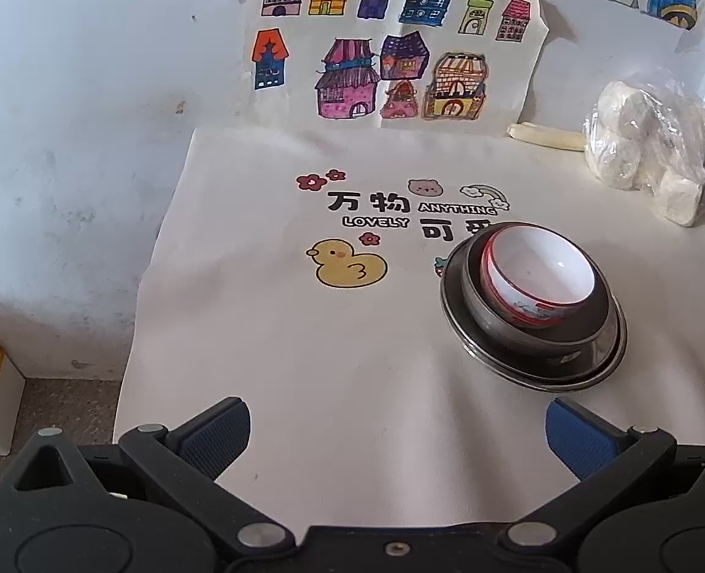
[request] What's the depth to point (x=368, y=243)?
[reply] 16.9 inches.
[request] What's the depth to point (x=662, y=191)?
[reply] 19.4 inches.
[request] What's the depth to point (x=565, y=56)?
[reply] 20.4 inches.
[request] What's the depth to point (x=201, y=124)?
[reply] 21.9 inches.
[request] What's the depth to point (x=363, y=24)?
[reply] 19.0 inches.
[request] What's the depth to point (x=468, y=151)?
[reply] 22.2 inches.
